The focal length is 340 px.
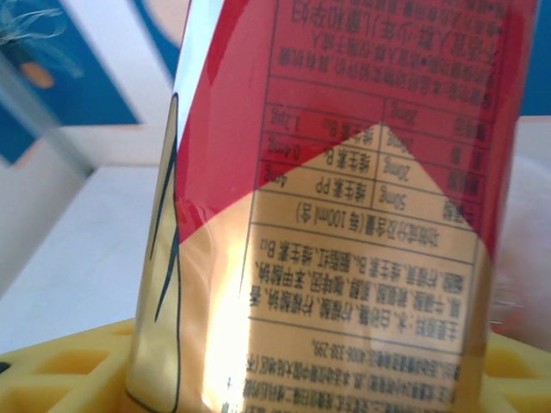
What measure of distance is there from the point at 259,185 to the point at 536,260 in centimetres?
60.5

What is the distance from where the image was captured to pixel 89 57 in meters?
0.63

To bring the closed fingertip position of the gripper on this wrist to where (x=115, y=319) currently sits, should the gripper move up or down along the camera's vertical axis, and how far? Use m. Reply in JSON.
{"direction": "down", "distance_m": 0.169}

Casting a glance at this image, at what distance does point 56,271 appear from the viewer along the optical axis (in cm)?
70.4

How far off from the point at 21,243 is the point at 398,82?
0.96 m

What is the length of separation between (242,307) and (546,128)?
648 mm

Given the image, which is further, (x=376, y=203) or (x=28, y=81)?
(x=28, y=81)

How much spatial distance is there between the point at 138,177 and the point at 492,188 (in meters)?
0.87

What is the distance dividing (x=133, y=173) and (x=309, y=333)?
2.907 feet

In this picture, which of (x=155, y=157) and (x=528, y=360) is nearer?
(x=528, y=360)

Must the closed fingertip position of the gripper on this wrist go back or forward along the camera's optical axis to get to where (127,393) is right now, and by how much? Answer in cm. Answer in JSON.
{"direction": "back", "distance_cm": 3.1}

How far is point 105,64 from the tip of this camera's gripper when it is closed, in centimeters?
69.6

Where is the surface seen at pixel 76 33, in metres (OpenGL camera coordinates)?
(-0.351, 0.307, -0.595)

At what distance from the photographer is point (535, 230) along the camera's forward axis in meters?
0.53

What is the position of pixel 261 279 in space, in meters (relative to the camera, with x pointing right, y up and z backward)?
(-0.002, -0.010, -0.047)

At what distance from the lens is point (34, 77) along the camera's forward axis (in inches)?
27.82

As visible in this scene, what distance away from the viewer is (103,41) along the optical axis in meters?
0.59

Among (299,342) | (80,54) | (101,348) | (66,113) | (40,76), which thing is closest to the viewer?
(299,342)

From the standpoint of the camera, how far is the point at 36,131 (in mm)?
799

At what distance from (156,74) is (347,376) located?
0.67 metres

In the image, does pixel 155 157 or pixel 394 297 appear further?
pixel 155 157

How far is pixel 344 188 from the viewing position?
0.155ft

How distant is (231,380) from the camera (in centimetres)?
4.4

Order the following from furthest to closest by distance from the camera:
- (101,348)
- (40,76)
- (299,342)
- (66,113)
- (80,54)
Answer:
1. (66,113)
2. (40,76)
3. (80,54)
4. (101,348)
5. (299,342)

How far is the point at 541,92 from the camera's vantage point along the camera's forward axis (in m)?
0.47

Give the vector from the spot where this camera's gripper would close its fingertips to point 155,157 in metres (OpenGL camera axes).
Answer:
(-0.290, 0.154, -0.730)

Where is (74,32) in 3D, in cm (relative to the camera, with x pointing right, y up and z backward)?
(-35.3, 30.9, -59.3)
